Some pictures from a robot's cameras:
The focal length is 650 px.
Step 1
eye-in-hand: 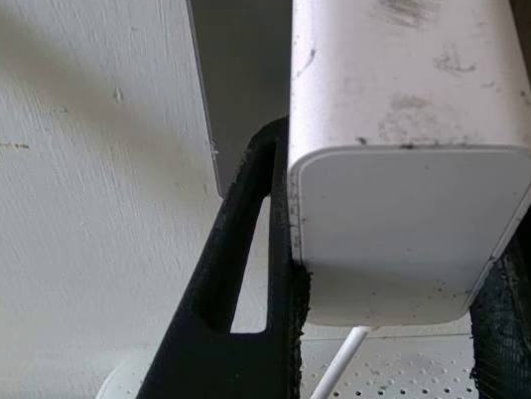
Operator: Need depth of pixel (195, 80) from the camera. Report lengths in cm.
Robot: 14.1 cm.
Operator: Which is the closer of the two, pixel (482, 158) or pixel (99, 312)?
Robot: Pixel (482, 158).
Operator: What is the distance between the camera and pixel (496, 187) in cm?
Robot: 7.7 cm.
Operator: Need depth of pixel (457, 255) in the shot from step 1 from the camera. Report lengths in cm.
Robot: 9.1 cm.
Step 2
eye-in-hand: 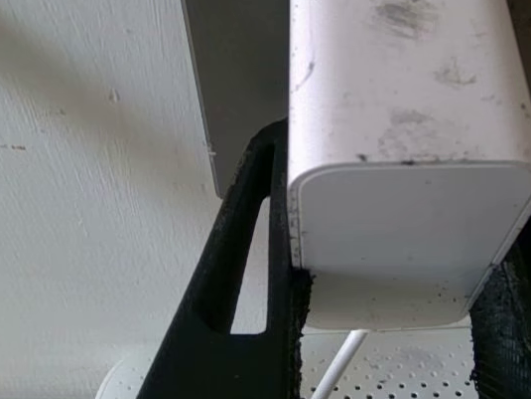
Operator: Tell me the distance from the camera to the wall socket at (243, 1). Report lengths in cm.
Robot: 11.5 cm.
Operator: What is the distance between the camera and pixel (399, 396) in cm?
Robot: 20.6 cm.
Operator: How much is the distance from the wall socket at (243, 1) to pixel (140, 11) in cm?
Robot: 2.5 cm.
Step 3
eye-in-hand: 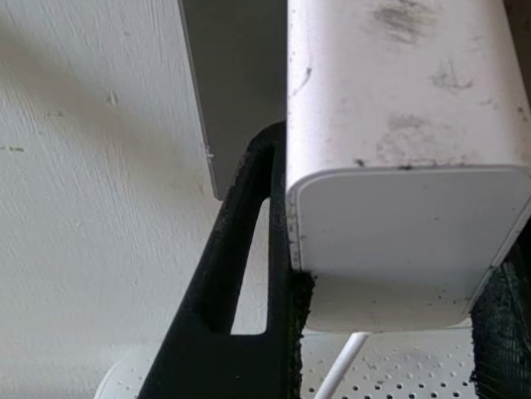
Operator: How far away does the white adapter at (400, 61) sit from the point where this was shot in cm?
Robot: 7.8 cm.
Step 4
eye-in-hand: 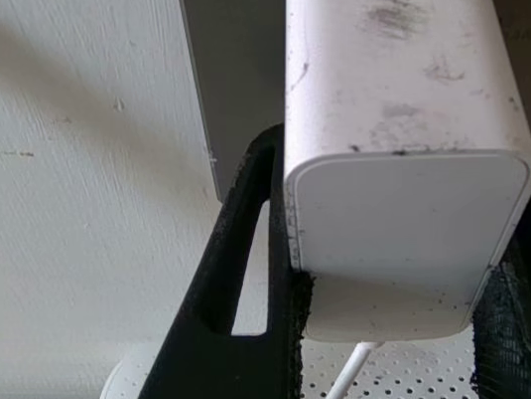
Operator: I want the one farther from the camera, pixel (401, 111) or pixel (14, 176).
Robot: Pixel (14, 176).
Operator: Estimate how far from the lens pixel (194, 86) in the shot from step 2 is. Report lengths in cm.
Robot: 14.1 cm.
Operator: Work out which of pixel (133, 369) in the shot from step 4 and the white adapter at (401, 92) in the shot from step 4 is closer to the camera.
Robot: The white adapter at (401, 92) in the shot from step 4.
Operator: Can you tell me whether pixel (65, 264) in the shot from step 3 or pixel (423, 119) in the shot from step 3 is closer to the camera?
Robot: Pixel (423, 119) in the shot from step 3.
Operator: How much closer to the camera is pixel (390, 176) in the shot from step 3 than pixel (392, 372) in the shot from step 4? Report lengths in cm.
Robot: 14.2 cm.
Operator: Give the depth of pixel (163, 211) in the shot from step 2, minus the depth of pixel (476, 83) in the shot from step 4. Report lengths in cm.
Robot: 8.9 cm.
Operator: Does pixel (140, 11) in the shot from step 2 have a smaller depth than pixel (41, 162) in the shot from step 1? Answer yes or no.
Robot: Yes.
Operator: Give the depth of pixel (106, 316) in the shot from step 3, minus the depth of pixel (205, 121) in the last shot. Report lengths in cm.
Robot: 6.3 cm.
